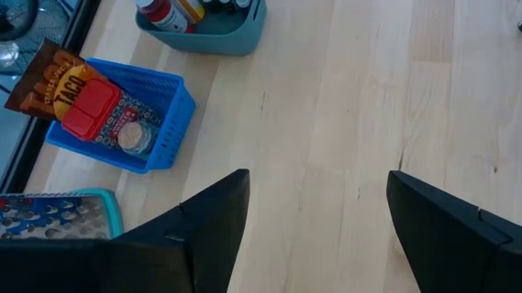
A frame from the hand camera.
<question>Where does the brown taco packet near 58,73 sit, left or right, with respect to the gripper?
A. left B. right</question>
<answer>A</answer>
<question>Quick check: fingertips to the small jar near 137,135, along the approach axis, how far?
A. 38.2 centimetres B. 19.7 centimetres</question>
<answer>B</answer>
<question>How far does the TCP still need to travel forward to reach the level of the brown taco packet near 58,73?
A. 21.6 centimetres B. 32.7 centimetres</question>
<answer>A</answer>
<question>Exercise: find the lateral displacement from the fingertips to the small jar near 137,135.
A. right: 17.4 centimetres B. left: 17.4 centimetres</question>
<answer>B</answer>
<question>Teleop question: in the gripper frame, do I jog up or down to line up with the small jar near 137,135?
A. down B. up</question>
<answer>A</answer>
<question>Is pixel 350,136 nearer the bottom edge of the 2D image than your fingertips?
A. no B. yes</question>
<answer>A</answer>
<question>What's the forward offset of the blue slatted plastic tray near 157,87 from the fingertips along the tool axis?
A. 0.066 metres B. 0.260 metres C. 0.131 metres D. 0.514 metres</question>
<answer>B</answer>
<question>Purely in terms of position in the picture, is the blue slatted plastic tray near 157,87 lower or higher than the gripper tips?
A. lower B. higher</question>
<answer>B</answer>
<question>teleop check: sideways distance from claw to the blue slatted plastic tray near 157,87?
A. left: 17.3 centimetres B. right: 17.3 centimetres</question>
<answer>A</answer>
